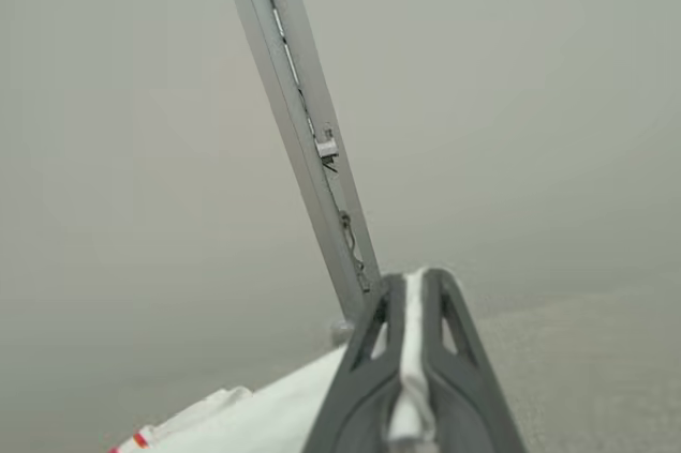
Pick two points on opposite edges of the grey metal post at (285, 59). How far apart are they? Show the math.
Physical size: about 7.2 cm
Edge pixels: (258, 68), (316, 50)
Apparent size = sqrt((316 - 258)^2 + (68 - 50)^2) = 61 px
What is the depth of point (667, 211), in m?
0.70
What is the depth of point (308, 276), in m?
0.73
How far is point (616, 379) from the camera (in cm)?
30.5
